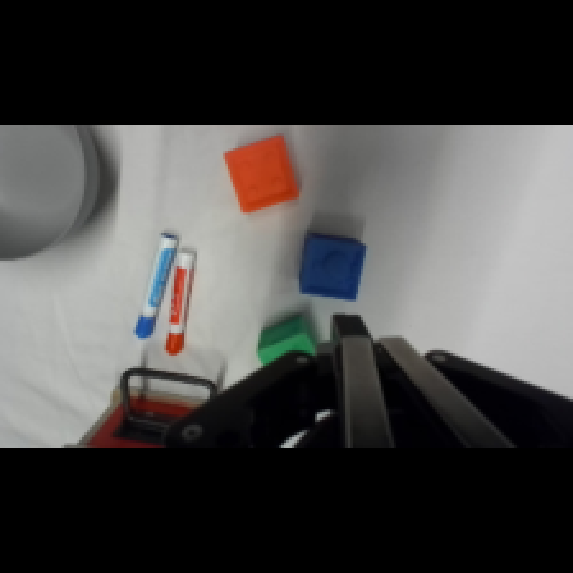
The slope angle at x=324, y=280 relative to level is 5 deg.
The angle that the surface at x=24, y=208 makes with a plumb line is 82 deg.
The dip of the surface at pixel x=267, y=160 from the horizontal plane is 1 deg.
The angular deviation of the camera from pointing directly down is 13 deg.
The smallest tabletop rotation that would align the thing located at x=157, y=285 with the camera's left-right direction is 69 deg.
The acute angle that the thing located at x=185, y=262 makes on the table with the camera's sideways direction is 78 deg.
